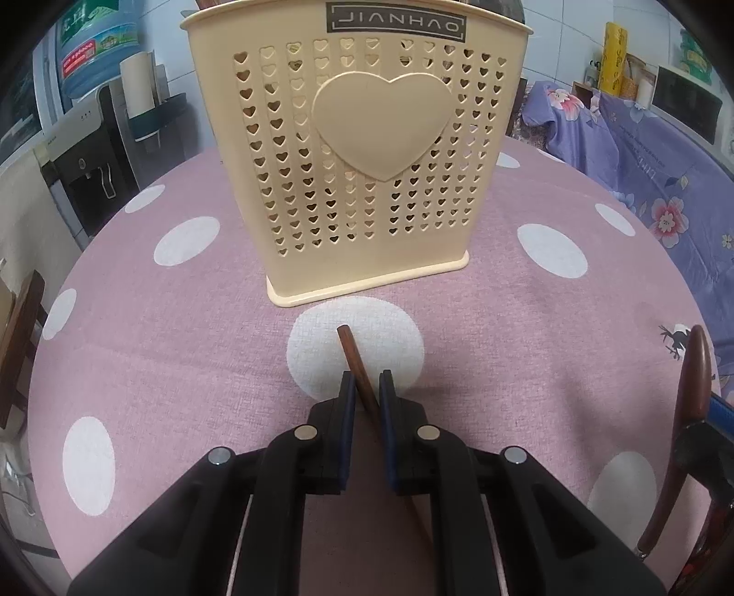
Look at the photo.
distance from camera to point (168, 433) ... 10.9 centimeters
camera range to point (462, 168) ... 12.2 centimeters
foreground pick, point (278, 267) vs point (484, 109) ... point (484, 109)
deeper of point (462, 203) and point (275, 222) ... point (462, 203)
